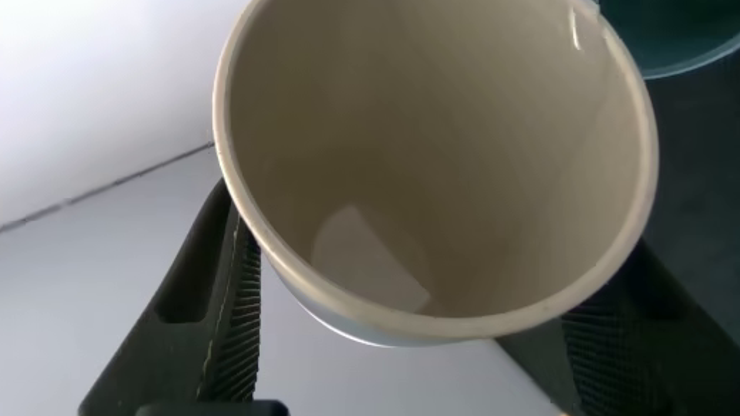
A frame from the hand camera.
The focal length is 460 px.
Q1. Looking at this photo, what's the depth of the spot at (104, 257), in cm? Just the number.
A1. 39.3

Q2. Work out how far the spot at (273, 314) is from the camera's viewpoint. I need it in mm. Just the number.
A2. 383

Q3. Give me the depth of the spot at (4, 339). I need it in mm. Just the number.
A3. 342

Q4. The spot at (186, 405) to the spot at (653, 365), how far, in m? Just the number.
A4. 0.071

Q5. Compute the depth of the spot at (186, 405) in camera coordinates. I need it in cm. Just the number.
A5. 6.5

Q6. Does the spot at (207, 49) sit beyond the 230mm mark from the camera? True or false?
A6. true

